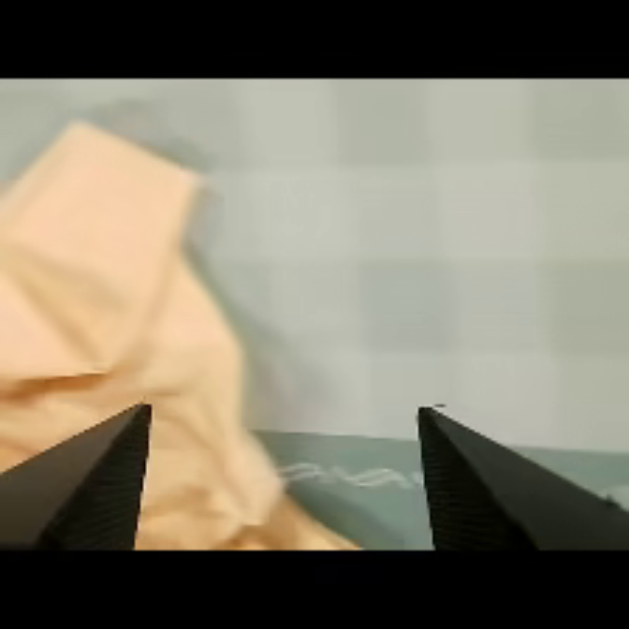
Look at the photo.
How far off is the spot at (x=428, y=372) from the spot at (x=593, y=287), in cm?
Roughly 7.7 cm.
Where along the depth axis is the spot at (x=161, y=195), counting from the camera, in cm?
About 28.6 cm from the camera.
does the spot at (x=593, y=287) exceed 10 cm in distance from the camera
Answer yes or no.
Yes.
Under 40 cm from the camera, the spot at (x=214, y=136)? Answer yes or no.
Yes.
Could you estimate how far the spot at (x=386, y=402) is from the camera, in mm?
Roughly 299 mm.
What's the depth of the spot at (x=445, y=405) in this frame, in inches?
The camera is 11.6 in from the spot at (x=445, y=405).
